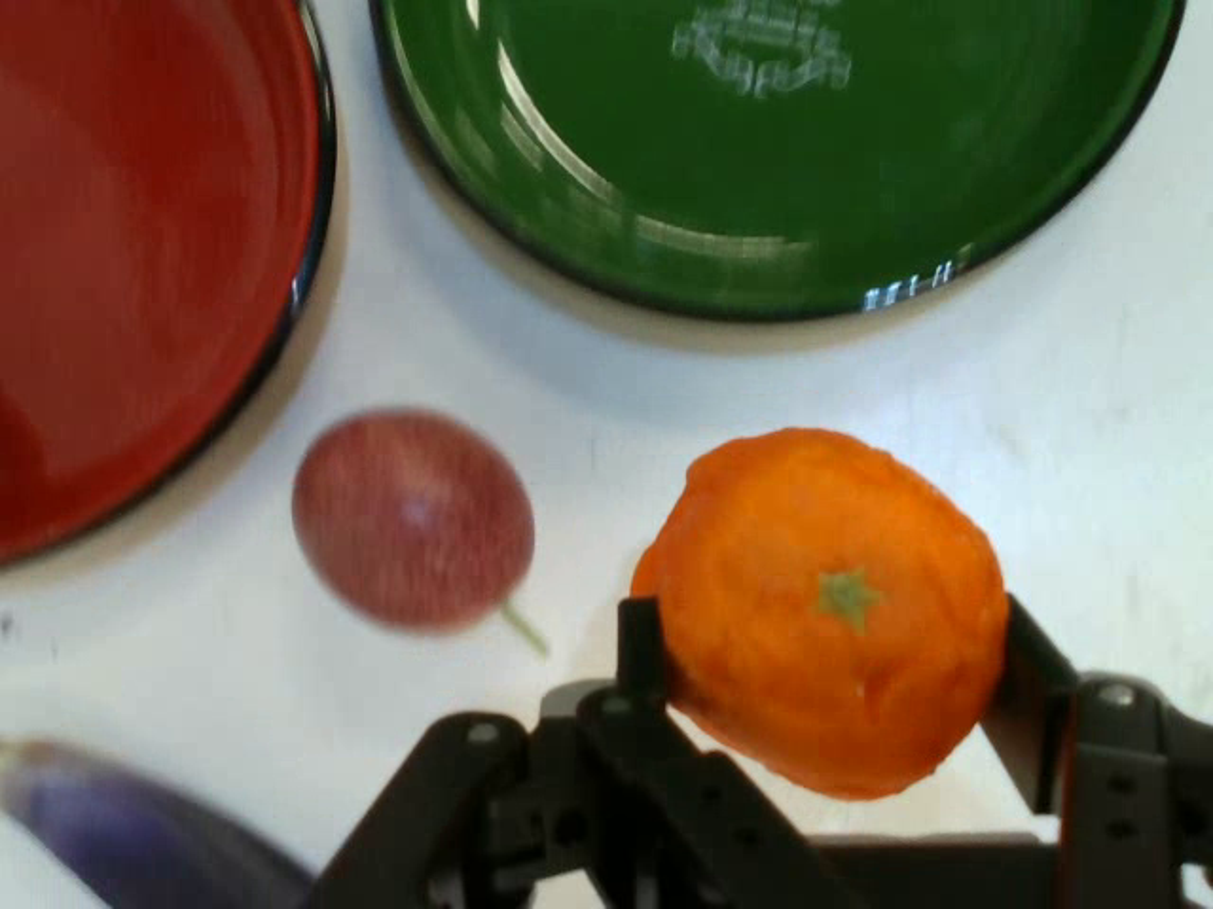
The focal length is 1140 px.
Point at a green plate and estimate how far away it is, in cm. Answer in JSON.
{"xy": [723, 160], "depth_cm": 34.3}
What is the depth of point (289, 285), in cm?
32.2
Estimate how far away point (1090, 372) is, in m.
0.329
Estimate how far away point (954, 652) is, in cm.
15.3
